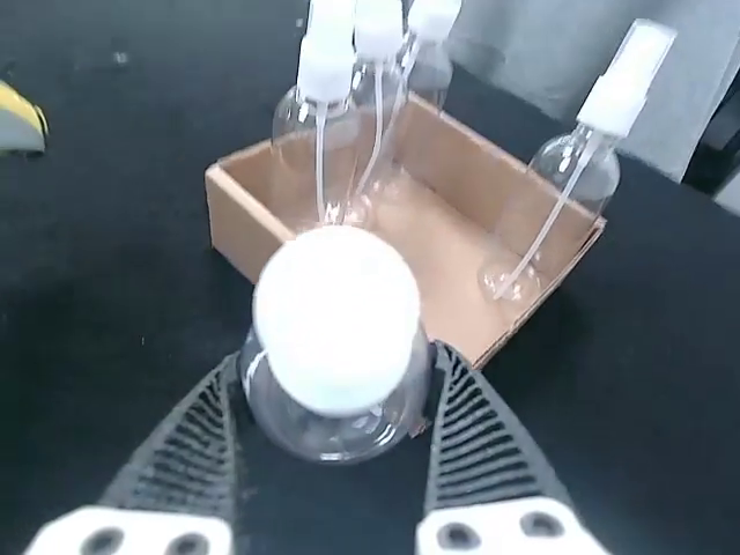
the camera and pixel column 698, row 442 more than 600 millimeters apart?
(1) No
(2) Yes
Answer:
1
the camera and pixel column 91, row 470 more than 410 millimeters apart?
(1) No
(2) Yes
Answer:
1
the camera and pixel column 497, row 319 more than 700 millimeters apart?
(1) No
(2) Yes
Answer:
1
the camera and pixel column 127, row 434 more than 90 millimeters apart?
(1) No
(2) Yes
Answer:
2
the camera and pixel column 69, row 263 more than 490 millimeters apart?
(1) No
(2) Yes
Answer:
1
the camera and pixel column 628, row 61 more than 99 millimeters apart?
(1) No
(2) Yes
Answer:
2
